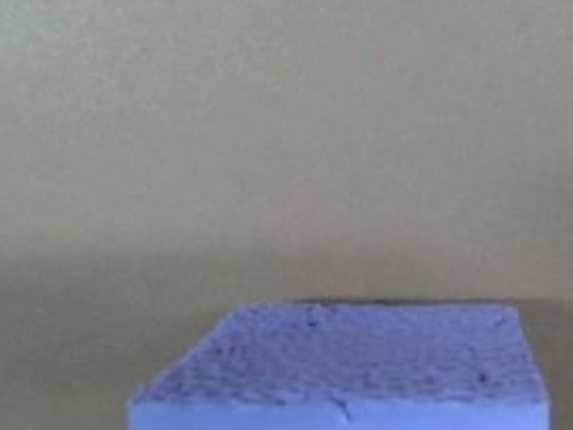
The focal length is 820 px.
The actual distance between the spot at pixel (272, 182) and the spot at pixel (565, 102) is close to 6.8cm.
In this photo, of the spot at pixel (293, 424) and the spot at pixel (411, 45), the more distant one is the spot at pixel (411, 45).
The distance from the camera to the spot at pixel (565, 102) is 17.0cm.
